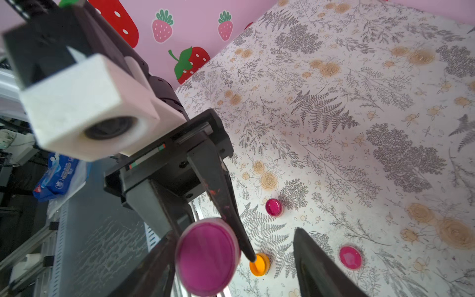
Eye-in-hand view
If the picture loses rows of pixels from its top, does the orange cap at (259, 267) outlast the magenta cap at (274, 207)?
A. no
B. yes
B

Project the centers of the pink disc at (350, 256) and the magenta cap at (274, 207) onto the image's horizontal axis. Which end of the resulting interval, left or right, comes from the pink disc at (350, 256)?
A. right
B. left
A

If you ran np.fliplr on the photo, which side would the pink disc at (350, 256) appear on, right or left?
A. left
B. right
A

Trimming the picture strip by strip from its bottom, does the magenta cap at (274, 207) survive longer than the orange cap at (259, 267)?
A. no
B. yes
B

